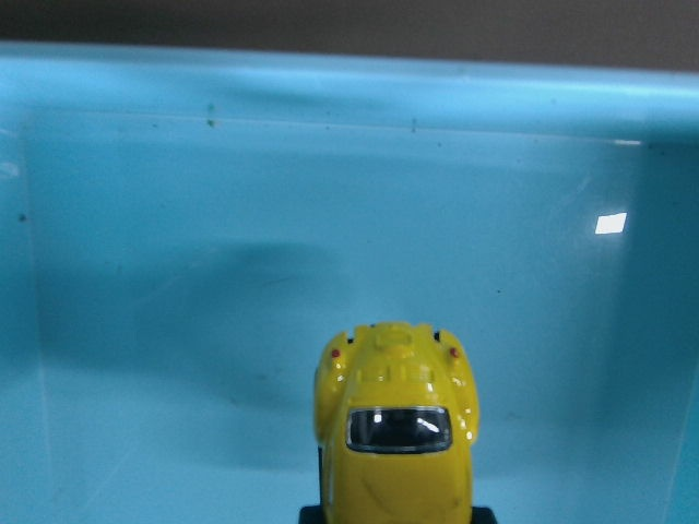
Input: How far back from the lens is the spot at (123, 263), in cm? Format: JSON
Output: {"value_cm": 22.6}
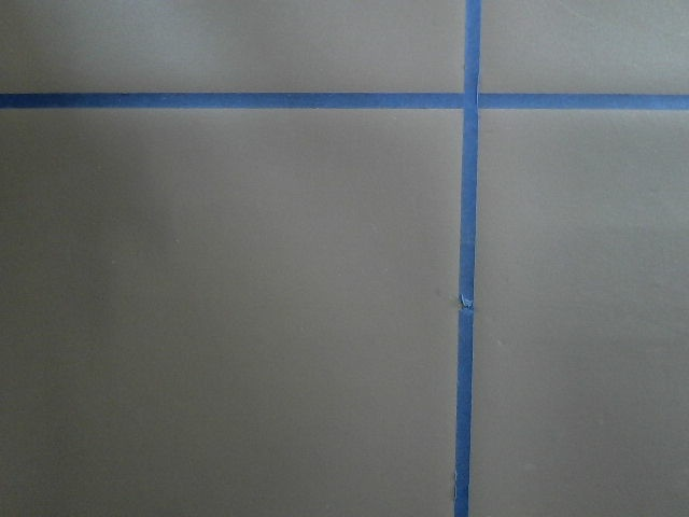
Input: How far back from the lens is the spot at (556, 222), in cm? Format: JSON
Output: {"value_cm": 33.0}
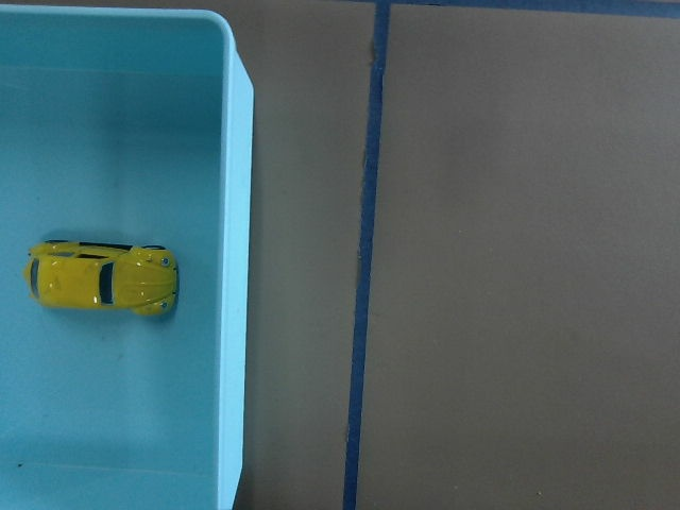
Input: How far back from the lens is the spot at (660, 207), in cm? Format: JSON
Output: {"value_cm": 35.4}
